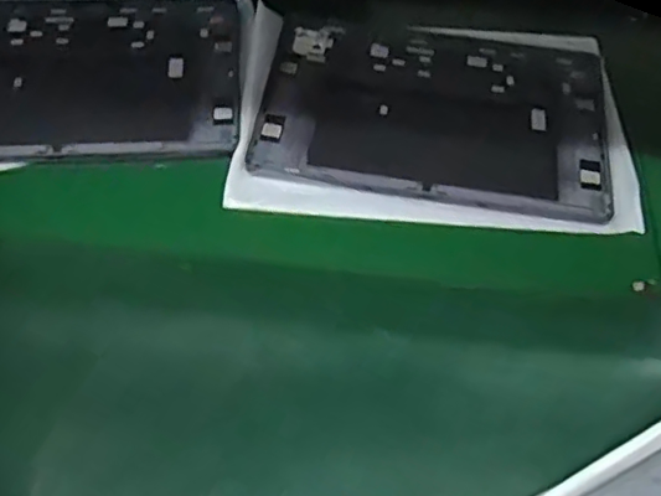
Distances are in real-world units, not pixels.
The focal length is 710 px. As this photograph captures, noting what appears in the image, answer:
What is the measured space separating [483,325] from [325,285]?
101mm

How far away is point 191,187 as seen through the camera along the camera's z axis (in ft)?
1.57

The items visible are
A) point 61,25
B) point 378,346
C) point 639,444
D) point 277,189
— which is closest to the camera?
point 639,444

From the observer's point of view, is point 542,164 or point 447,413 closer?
point 447,413

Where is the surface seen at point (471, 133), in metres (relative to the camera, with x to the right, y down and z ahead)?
(0.105, -0.085, 0.529)

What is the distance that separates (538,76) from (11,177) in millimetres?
400

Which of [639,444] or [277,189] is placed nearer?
[639,444]

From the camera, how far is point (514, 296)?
0.45 metres

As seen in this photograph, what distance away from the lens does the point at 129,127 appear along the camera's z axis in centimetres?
51.1

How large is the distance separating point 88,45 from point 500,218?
0.35 metres

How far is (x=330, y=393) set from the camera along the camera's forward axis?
16.31 inches

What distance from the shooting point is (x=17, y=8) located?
1.891 ft

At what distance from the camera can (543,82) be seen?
1.839 ft

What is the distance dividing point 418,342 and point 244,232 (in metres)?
0.13

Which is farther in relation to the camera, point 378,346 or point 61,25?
point 61,25

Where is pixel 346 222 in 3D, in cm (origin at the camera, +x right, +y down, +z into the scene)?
(1.1, -1.7, 47.8)

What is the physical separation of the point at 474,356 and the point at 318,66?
0.26 metres

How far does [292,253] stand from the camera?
46.3cm

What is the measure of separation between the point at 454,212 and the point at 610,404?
0.16 m

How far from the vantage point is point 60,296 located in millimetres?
425

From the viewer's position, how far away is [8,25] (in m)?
0.56

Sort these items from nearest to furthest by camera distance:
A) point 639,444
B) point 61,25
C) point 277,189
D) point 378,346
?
1. point 639,444
2. point 378,346
3. point 277,189
4. point 61,25

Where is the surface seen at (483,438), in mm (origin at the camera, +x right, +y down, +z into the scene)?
(85, 106, 397)
